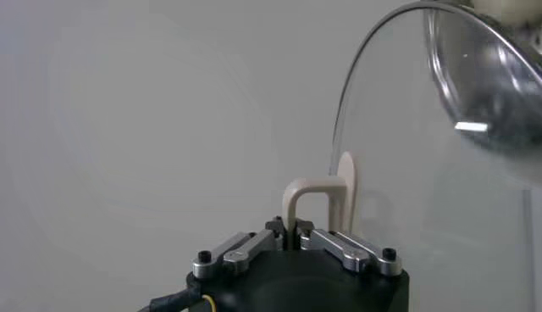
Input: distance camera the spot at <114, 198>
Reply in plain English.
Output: The depth is 67.1 centimeters.
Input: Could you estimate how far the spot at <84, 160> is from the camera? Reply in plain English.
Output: It's about 67.4 centimeters away.
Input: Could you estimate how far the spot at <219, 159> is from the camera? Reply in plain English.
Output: 62.0 centimeters, roughly.
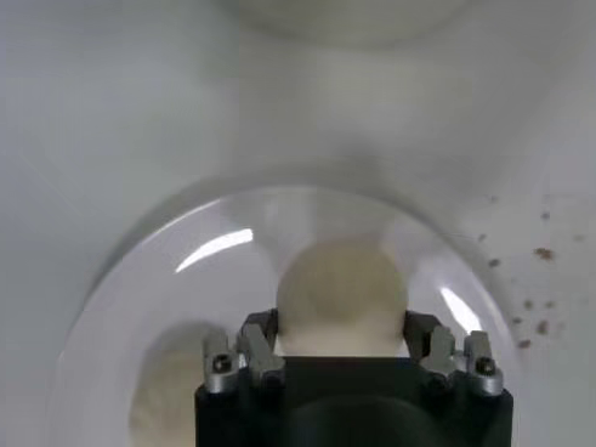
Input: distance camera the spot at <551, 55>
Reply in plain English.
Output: The depth is 31.1 centimeters.
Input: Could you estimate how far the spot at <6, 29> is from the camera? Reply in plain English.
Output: It's about 31.7 centimeters away.
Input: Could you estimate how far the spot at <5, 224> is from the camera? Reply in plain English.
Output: 30.1 centimeters, roughly.
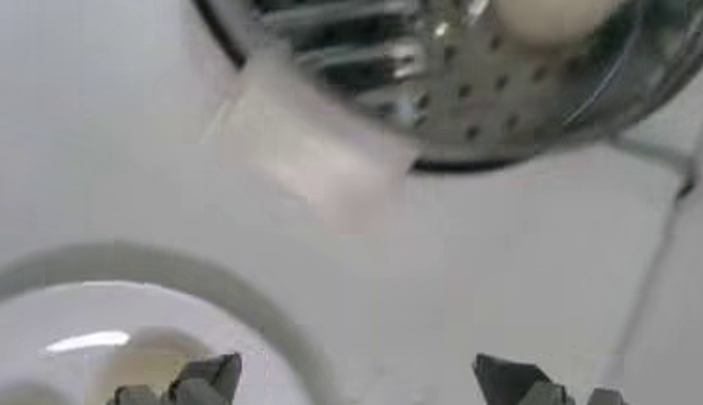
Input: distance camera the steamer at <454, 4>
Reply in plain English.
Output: The depth is 34.8 centimeters.
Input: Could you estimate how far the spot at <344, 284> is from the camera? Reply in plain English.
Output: It's about 47.0 centimeters away.
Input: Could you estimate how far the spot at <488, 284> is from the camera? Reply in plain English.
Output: 50.1 centimeters, roughly.
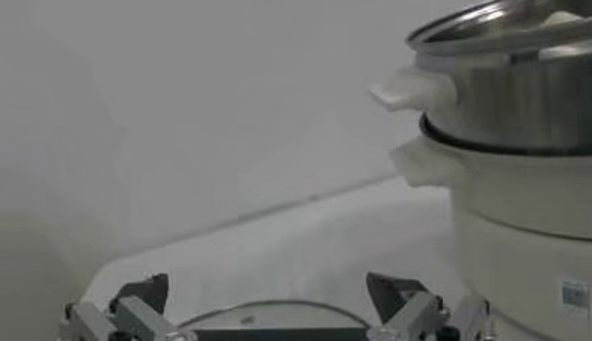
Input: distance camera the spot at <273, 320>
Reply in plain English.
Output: The depth is 47.2 centimeters.
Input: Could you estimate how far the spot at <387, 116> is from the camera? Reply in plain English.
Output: It's about 71.5 centimeters away.
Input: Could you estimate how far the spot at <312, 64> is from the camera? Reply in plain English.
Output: 68.3 centimeters, roughly.
